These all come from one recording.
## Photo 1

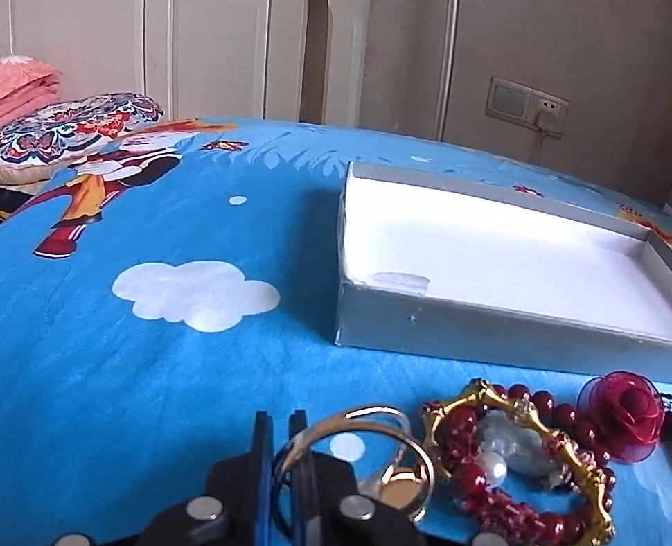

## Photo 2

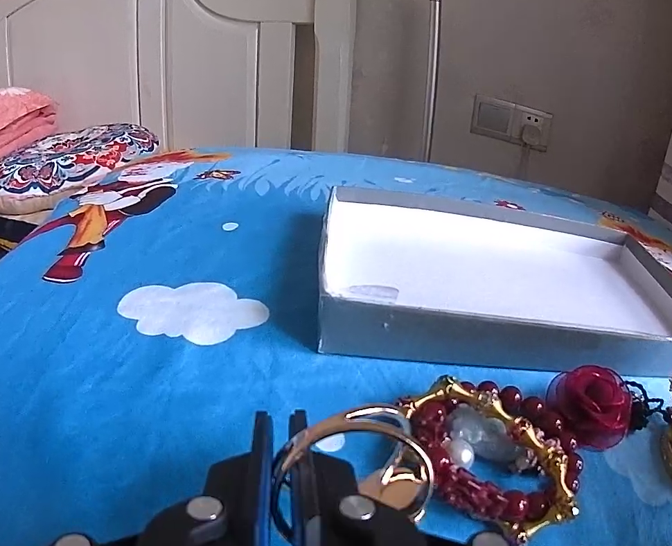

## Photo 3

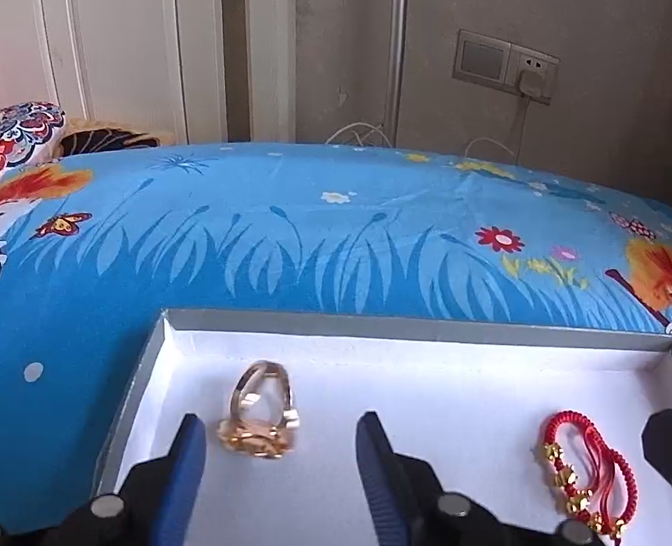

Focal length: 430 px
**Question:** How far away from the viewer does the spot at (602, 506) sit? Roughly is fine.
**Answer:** 143 millimetres

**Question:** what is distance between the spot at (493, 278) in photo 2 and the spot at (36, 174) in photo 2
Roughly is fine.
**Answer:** 689 millimetres

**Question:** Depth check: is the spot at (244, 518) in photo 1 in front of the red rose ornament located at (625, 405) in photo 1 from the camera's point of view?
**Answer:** yes

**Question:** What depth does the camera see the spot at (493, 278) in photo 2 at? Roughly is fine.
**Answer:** 291 millimetres

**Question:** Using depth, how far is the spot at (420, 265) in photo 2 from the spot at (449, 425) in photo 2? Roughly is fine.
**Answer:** 148 millimetres

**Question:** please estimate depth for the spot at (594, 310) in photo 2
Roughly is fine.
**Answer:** 271 millimetres

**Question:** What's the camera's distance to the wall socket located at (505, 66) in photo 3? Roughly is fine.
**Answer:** 617 millimetres

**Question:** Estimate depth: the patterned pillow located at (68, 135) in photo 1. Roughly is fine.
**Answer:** 559 millimetres

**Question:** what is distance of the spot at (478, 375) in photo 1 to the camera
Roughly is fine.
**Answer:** 183 millimetres

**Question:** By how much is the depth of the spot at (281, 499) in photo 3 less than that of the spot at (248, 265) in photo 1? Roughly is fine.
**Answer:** 90 millimetres

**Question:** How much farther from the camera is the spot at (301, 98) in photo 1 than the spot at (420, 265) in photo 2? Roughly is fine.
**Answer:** 576 millimetres

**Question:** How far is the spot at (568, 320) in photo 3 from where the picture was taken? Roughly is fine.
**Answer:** 246 millimetres

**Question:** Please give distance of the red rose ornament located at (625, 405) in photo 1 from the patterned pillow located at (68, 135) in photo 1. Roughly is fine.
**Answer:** 737 millimetres

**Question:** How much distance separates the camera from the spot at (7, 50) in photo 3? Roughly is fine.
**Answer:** 656 millimetres

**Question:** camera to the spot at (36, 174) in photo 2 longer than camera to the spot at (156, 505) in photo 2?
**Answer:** yes

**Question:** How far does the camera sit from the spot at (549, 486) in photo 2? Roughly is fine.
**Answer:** 130 millimetres

